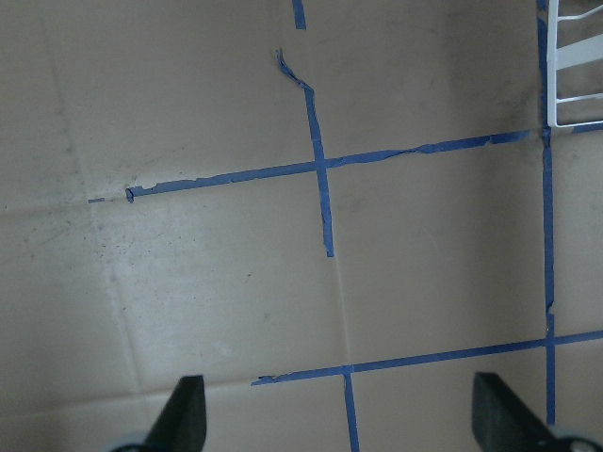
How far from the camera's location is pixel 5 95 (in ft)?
1.439

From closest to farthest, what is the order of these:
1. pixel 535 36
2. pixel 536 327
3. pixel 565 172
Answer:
pixel 535 36
pixel 565 172
pixel 536 327

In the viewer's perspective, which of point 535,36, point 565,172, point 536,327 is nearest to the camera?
point 535,36

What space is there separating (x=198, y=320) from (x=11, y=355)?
0.727 feet

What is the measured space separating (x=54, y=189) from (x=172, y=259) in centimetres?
14.3

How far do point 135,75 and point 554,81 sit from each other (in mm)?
422

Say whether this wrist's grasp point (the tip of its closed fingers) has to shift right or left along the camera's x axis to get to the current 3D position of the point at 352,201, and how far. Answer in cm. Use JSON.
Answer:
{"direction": "right", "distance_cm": 3.8}

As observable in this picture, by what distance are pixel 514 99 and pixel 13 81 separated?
51.0cm

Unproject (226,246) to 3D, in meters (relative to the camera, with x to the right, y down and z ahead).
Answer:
(-0.088, 0.025, 0.475)

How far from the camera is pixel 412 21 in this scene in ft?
1.412

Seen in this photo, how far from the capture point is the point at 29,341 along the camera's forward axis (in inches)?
19.49

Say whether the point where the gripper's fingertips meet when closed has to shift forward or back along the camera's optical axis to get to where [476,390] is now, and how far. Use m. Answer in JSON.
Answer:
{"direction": "back", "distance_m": 0.018}

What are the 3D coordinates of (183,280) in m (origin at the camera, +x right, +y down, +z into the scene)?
(-0.137, 0.063, 0.482)

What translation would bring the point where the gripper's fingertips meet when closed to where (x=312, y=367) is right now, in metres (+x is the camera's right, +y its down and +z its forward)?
(-0.005, 0.109, 0.348)

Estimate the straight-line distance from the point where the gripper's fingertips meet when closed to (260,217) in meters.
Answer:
0.322

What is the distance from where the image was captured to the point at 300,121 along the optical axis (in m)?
0.449

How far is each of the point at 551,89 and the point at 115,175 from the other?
459 mm

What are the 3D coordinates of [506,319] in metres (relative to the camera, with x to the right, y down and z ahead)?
(0.228, 0.111, 0.499)

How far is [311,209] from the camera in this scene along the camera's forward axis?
0.468 meters

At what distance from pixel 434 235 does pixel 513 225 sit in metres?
0.086

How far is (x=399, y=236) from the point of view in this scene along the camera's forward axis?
0.476 m

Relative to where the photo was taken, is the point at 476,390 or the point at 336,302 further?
the point at 336,302

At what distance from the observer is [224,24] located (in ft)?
1.404

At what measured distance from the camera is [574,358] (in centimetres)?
51.0

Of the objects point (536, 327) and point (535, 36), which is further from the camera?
point (536, 327)

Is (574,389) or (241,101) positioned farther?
(574,389)

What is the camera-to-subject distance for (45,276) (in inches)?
18.87
